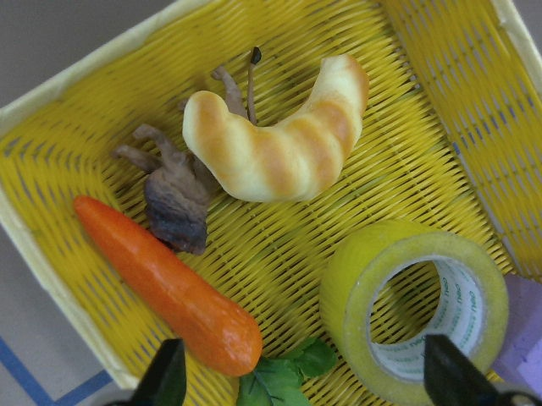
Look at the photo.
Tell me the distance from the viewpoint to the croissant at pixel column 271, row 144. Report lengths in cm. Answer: 21.8 centimeters.
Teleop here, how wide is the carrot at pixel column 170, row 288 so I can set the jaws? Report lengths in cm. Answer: 3.3 centimeters.
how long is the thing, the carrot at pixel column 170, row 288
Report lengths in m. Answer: 0.136 meters.
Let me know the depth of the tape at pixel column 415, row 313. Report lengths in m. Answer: 0.307 meters.
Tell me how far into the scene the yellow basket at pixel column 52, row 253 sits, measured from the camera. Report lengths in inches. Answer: 7.8 inches.
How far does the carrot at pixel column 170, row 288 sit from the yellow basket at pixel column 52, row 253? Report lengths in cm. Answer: 6.6 centimeters.
